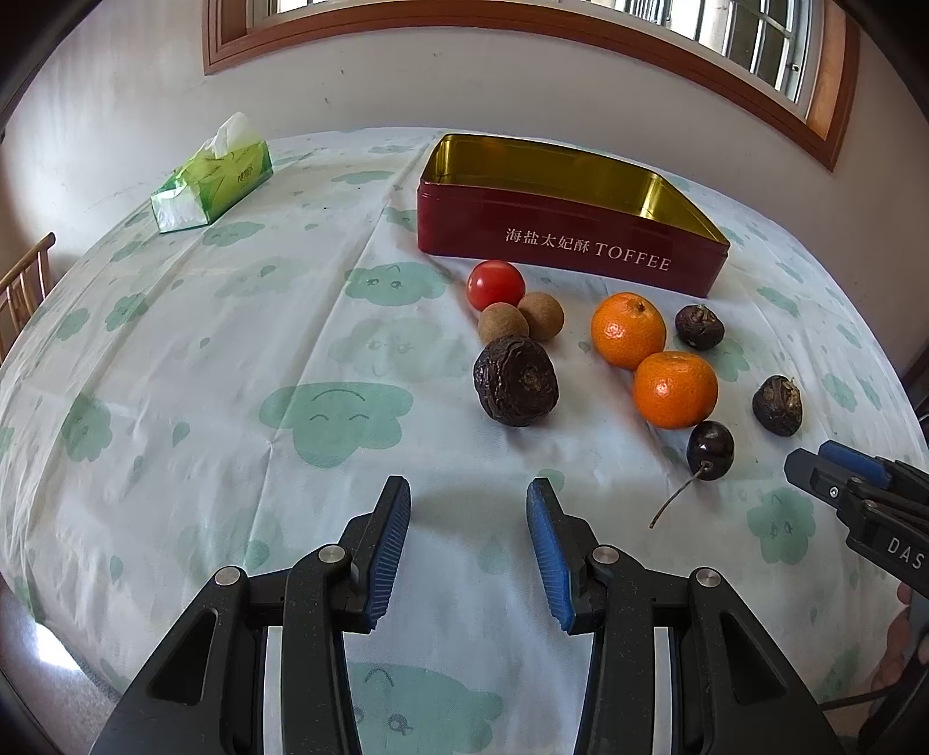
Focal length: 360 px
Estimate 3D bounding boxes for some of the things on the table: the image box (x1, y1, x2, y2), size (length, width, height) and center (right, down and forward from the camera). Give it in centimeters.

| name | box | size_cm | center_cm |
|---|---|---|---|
| dark dried fruit | [686, 420, 735, 481] | [2.3, 2.1, 2.2] | [11.0, 3.4, 13.3] |
| dark dried fruit | [473, 336, 559, 427] | [3.5, 2.8, 2.9] | [2.2, 0.6, 14.4] |

